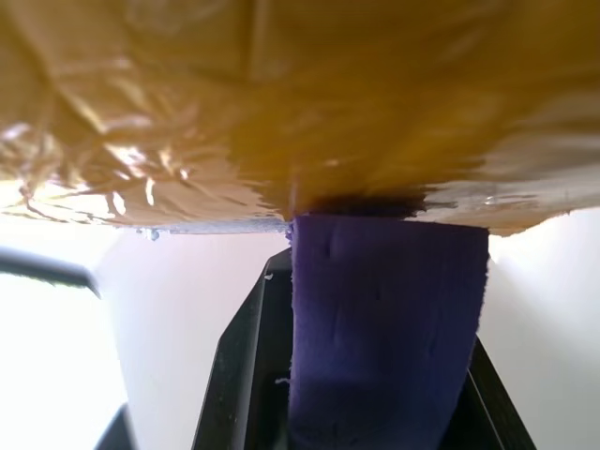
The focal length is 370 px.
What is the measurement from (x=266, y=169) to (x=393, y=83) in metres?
0.021

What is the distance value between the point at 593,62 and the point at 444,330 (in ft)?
0.130

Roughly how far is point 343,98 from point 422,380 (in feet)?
0.148

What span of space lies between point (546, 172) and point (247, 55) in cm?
3.8

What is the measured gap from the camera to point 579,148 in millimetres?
37

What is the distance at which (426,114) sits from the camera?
31 millimetres

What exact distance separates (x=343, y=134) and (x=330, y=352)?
0.114 ft

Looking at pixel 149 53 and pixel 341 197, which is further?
pixel 341 197

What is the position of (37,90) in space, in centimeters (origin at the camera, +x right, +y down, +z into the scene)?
(-2.1, -1.1, 3.0)

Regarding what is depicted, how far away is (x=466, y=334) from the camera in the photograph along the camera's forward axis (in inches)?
2.12

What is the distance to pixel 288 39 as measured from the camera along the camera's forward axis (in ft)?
0.077

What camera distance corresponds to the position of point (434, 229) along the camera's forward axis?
0.185 feet

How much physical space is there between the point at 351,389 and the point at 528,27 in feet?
0.164

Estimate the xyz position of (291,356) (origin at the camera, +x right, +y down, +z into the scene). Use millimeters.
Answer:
(-1, 22, 62)

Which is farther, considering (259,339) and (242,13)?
(259,339)

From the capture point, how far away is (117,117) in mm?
33

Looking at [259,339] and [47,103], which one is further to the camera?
[259,339]

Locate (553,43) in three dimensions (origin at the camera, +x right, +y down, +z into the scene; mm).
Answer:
(16, -12, 23)

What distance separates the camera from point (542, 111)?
1.19 inches

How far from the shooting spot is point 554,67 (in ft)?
0.082

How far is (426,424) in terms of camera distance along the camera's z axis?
57 millimetres
